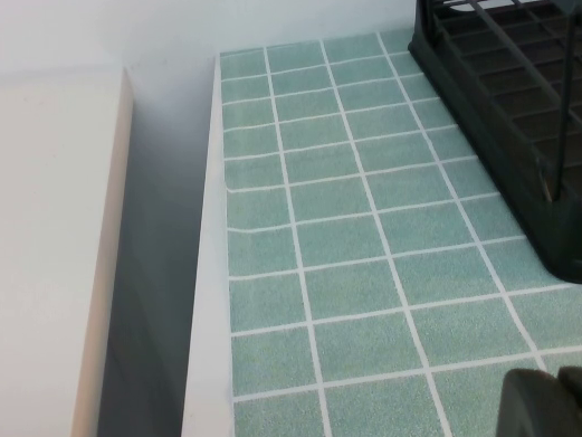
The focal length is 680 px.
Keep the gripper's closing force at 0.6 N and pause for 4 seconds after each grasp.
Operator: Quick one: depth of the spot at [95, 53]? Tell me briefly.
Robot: Seen from the camera, the spot at [95, 53] lies at a depth of 60.9 cm.
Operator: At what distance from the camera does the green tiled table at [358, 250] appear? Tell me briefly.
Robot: Along the camera's viewing axis, the green tiled table at [358, 250] is 37.8 cm out.
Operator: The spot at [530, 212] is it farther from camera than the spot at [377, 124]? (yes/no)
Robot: no
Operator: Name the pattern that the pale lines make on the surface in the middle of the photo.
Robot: A grid of rectangles
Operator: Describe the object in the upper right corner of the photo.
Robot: It is a black, rack-like object with an open grid of bars.
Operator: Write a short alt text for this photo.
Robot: A tiled surface with a white edge sits beside a pale panel, with a black rack-like object at the upper right.
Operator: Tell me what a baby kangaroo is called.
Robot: A baby kangaroo is called a joey.
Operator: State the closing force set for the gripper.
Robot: 0.6 N
